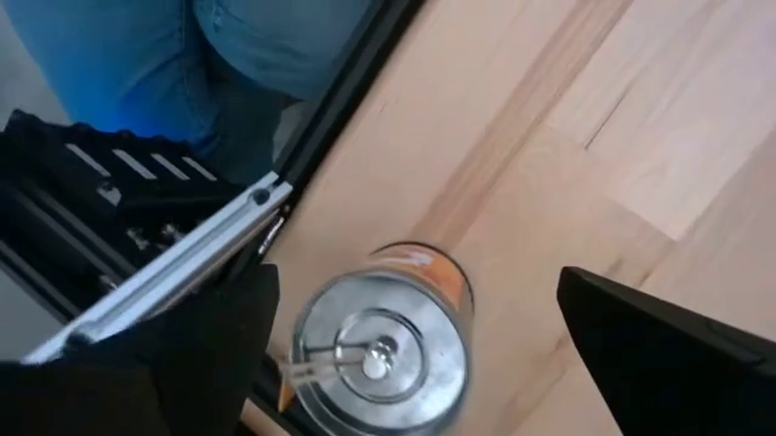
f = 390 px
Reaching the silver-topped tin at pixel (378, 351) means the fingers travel 1.4cm left, 5.3cm down and 3.6cm forward.
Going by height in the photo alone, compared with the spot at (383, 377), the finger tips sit higher.
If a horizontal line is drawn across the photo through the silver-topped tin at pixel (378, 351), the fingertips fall above it.
